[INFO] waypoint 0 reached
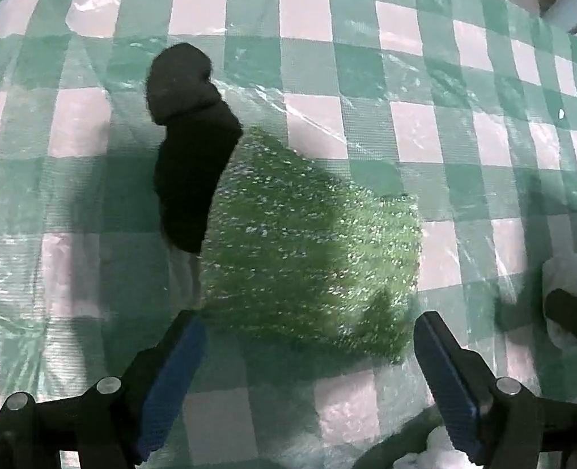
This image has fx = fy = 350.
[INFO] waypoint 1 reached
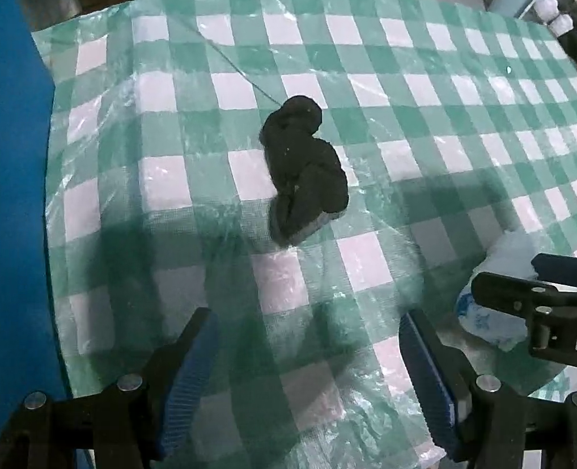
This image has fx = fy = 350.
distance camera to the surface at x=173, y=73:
22 cm
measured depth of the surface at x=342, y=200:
19 cm
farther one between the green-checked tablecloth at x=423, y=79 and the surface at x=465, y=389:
the green-checked tablecloth at x=423, y=79
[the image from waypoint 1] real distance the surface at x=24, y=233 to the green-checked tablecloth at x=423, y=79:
34 cm
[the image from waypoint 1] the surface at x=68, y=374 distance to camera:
16 cm
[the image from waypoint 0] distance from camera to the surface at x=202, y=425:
13 cm
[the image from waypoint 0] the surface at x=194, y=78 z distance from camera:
10 cm
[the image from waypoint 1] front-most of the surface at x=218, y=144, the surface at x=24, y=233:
the surface at x=24, y=233
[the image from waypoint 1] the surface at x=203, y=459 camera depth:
15 cm
